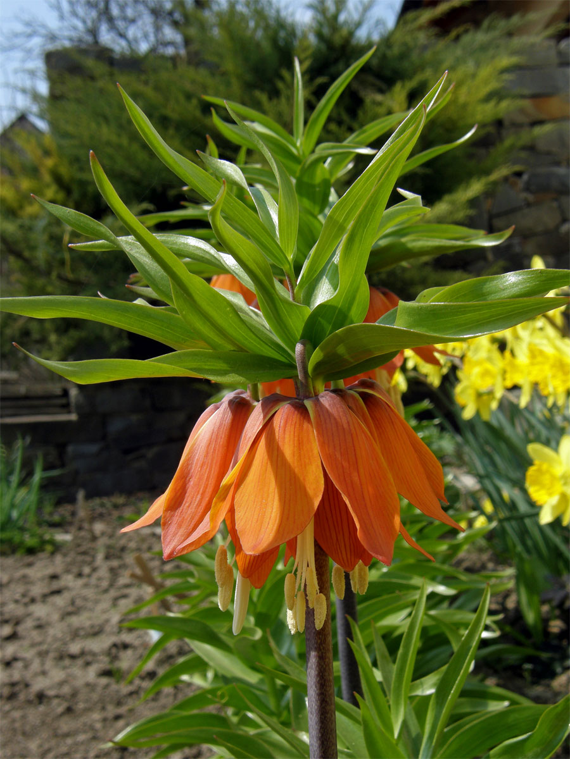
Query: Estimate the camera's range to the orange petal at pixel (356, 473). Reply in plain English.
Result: The camera is 24.8 cm from the orange petal at pixel (356, 473).
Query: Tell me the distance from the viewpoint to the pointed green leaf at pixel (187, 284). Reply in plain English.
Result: The pointed green leaf at pixel (187, 284) sits about 24.9 cm away.
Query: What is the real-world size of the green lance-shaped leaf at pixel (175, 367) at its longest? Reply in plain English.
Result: Maybe 9.4 cm.
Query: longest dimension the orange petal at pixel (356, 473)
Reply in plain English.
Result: Around 6.0 cm, longest side.
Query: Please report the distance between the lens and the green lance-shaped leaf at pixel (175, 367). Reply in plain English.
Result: It's roughly 24.7 cm from the lens.
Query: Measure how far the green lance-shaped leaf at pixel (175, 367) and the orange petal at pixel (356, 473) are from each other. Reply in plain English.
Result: roughly 6.9 cm
